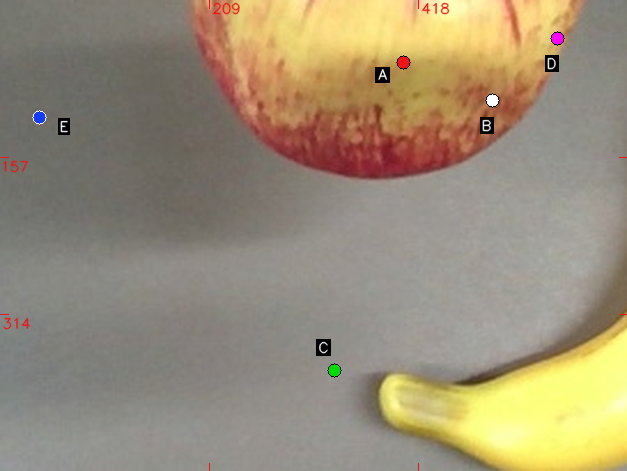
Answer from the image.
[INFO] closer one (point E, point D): point D
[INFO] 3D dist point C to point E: 13.0 centimetres
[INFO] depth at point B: 13.8 centimetres
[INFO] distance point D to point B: 1.3 centimetres
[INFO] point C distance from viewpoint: 29.2 centimetres
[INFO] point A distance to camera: 12.9 centimetres
